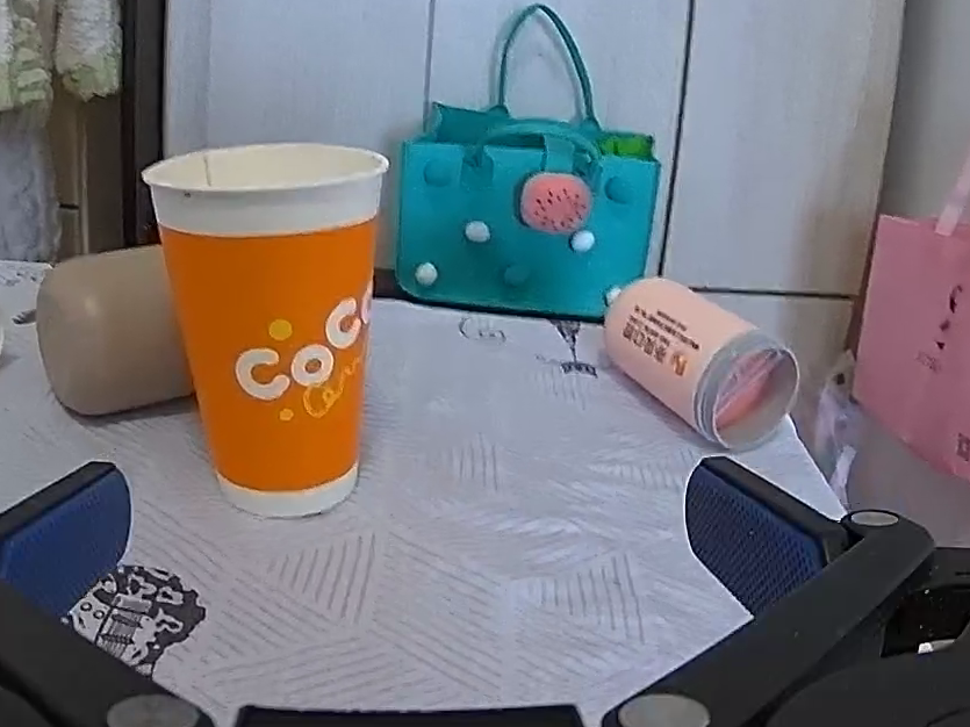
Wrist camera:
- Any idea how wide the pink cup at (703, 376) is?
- about 59 mm
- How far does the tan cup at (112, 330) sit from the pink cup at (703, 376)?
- about 275 mm
